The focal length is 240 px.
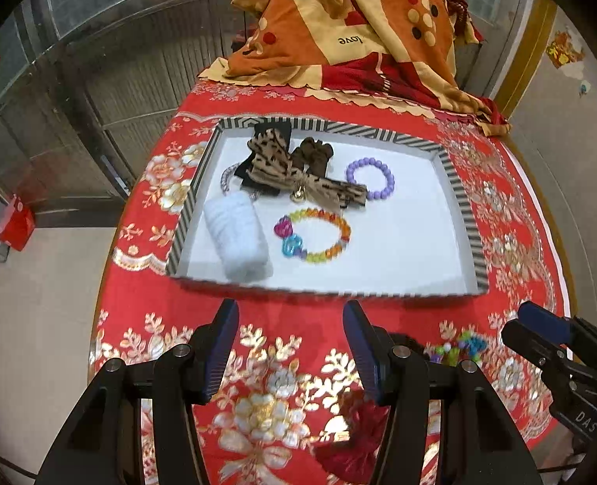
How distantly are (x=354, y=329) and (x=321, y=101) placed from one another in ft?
1.335

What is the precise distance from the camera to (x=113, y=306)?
7.67 inches

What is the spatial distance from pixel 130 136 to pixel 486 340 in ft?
4.144

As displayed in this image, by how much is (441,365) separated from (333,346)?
14.6 cm

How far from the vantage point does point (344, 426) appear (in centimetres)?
17.1

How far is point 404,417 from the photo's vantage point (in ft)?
0.157

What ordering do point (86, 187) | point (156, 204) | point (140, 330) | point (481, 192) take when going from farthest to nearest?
point (86, 187) → point (481, 192) → point (156, 204) → point (140, 330)

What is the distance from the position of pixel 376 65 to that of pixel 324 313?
1.737 feet

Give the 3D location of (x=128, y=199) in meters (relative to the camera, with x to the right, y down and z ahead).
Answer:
(-0.220, -0.057, 0.254)

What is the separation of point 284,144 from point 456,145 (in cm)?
36.0

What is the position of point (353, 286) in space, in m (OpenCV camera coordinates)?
(0.054, 0.043, 0.231)

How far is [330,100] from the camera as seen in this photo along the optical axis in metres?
0.385

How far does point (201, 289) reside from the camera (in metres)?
0.221

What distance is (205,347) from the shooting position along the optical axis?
0.258ft

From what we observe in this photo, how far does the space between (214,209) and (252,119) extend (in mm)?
157

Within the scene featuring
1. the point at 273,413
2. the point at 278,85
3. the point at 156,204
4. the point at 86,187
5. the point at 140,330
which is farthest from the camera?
the point at 86,187

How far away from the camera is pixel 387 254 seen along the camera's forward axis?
9.77 inches

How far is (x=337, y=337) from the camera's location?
0.689 ft

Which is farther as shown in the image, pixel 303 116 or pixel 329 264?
pixel 303 116

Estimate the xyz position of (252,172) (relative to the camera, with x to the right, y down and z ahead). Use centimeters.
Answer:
(-4.7, -7.3, 24.0)

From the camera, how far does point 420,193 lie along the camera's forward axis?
0.956 ft

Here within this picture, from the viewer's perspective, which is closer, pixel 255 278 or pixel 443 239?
pixel 255 278

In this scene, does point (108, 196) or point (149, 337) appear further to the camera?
point (108, 196)
